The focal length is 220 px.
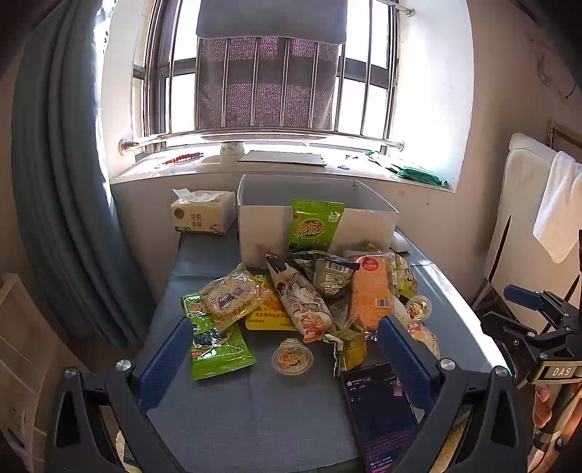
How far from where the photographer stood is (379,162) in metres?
0.820

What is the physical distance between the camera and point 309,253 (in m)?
0.324

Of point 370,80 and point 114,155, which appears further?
point 370,80

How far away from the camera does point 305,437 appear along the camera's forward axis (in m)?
0.176

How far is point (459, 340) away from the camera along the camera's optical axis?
276 millimetres

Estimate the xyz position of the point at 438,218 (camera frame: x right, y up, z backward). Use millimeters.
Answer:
(570, 126, -703)

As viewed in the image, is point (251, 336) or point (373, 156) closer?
point (251, 336)

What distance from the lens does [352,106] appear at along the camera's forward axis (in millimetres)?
850

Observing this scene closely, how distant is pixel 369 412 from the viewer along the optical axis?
18.9 cm

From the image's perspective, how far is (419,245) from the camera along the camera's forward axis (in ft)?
2.485

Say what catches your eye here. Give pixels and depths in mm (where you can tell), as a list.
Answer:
- window [269,73]
- open white box [267,227]: 367 mm
- blue worktop [254,411]: 200 mm

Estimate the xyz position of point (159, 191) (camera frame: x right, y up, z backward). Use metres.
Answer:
(-0.352, 0.169, -0.532)

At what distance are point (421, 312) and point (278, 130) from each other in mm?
886

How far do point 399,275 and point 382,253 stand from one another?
0.048 metres

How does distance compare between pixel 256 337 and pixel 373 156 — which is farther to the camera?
pixel 373 156

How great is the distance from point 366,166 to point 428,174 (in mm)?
248

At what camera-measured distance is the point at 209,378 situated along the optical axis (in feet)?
0.744

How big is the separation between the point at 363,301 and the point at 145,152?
3.686 ft
